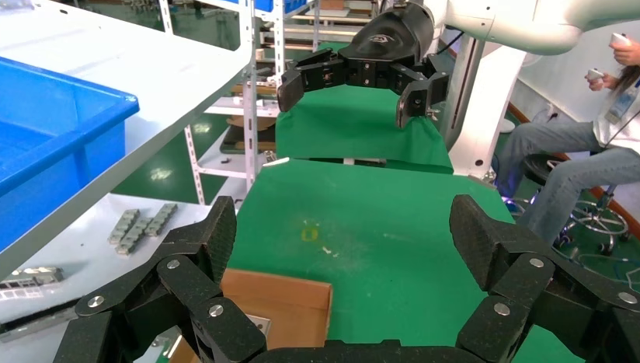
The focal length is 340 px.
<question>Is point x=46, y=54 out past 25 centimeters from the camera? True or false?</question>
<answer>True</answer>
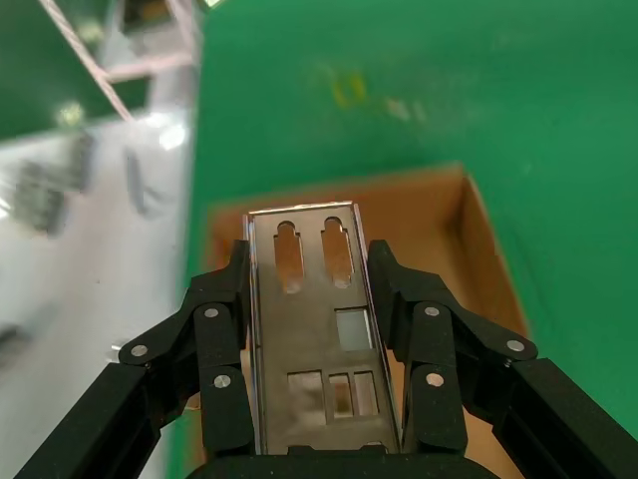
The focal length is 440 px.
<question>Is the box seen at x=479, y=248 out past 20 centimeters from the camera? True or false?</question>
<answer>True</answer>
